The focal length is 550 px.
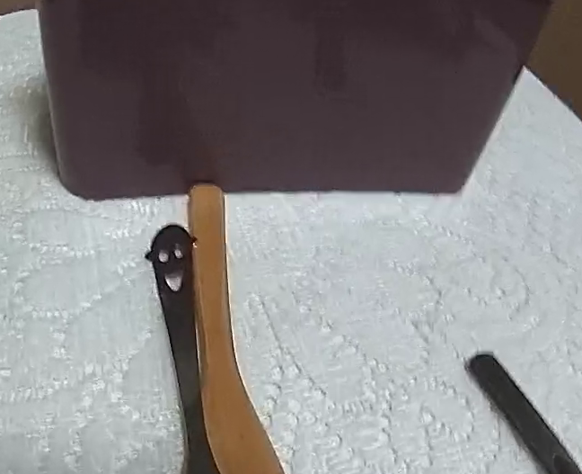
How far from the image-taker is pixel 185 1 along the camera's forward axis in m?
0.155

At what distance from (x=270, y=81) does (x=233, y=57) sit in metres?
0.016

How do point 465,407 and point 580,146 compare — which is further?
point 580,146

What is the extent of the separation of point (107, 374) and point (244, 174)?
95 mm

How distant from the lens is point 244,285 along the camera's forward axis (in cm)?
18.3

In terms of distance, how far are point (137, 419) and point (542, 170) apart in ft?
0.821

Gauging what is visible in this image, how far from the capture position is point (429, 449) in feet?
0.492

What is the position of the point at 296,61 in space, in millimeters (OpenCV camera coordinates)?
(3, -59, 180)

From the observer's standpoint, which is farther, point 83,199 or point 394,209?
point 394,209

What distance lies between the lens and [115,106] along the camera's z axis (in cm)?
17.5

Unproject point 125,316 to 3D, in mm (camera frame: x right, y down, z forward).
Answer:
(-51, 24, 164)

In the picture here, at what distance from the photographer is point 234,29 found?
0.166m

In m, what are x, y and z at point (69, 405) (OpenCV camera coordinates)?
(-0.061, 0.045, 0.138)

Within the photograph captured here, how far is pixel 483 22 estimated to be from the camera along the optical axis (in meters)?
0.183

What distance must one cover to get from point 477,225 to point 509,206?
1.21 inches

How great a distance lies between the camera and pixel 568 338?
0.196 metres

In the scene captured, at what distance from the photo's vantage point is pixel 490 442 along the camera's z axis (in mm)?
155

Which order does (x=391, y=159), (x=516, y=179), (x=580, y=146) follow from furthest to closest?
(x=580, y=146)
(x=516, y=179)
(x=391, y=159)

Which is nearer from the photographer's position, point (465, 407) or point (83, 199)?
point (465, 407)

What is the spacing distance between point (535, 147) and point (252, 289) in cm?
21.4

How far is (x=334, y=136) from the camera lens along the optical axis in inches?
8.18

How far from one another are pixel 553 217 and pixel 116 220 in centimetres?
20.3

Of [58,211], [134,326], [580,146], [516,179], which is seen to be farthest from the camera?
[580,146]
